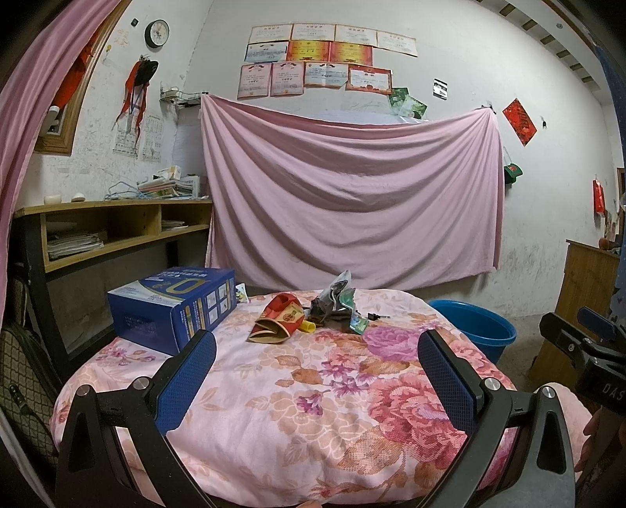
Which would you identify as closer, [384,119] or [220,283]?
[220,283]

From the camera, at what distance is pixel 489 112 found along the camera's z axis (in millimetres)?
1083

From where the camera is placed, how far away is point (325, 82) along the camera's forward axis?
113.9cm

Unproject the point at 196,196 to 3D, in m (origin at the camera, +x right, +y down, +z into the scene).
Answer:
(-0.658, -0.375, 1.199)

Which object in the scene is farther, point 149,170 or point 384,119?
point 384,119

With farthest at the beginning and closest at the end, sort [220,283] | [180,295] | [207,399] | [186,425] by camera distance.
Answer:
1. [220,283]
2. [180,295]
3. [207,399]
4. [186,425]

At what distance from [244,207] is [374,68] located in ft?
3.90

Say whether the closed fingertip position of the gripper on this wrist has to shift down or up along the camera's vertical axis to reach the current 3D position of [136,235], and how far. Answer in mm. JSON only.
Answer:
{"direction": "up", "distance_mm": 145}

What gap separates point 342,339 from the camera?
327 millimetres

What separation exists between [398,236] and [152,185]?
1.33 meters

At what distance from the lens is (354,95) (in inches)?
45.56

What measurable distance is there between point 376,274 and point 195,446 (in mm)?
1239

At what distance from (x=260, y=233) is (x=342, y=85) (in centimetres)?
101.4

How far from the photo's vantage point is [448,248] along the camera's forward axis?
126.5 cm

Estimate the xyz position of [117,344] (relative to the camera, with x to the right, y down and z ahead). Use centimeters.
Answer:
(-28.6, 11.9, 25.0)

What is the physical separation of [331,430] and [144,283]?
13.42 inches

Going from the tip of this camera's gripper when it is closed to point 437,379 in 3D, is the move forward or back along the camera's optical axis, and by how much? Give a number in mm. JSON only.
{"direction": "back", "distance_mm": 48}

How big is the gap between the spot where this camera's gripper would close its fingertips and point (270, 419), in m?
0.12

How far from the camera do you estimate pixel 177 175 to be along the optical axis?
110.0cm

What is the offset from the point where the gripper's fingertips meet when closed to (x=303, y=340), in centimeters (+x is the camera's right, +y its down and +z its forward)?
(-1.4, 7.3, 19.7)

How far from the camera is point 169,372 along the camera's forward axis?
0.07m

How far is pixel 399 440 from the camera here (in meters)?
0.15

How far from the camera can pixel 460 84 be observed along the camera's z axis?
3.549 feet

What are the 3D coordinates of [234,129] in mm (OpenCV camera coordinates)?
(-438, -742, 1131)

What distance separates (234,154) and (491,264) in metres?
1.68

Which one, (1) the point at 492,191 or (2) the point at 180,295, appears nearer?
(2) the point at 180,295

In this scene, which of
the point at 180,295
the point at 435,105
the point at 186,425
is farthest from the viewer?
the point at 435,105
